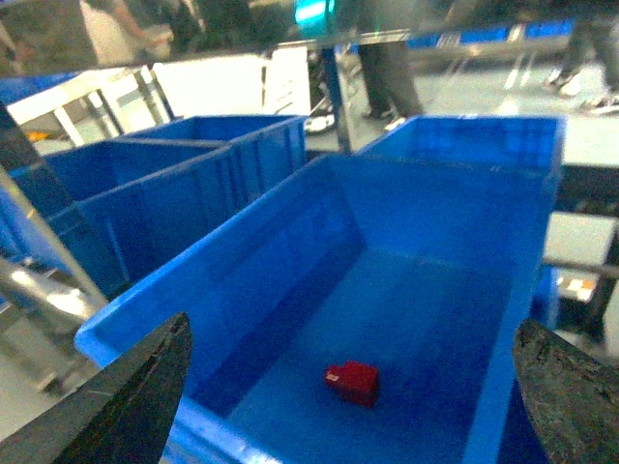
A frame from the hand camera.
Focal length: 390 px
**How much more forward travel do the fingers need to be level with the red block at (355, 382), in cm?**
21

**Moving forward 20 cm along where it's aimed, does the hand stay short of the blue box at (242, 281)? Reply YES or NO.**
YES.

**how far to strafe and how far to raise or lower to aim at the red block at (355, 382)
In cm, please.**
3 to the right; 27 down

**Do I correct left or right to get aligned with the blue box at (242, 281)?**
left

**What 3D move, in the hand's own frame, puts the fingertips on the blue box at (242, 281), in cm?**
11 to the left; 22 down; 32 forward

